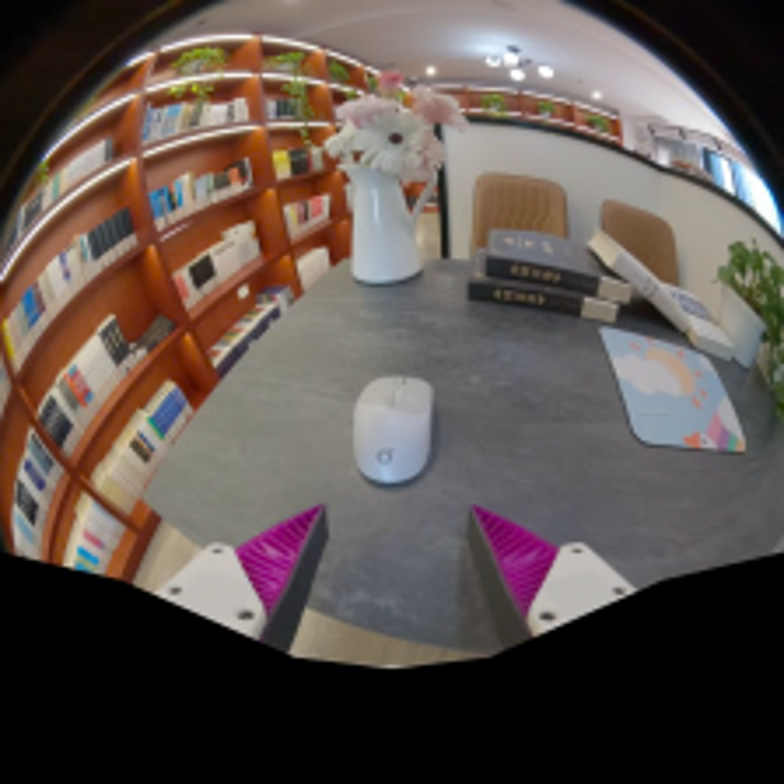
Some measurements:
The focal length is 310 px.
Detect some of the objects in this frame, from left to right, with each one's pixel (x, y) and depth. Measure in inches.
- white pitcher vase: [383, 222]; 17.1 in
- white computer mouse: [393, 418]; 9.2 in
- black book: [481, 288]; 16.0 in
- brown chair: [498, 201]; 40.6 in
- black book: [523, 257]; 15.0 in

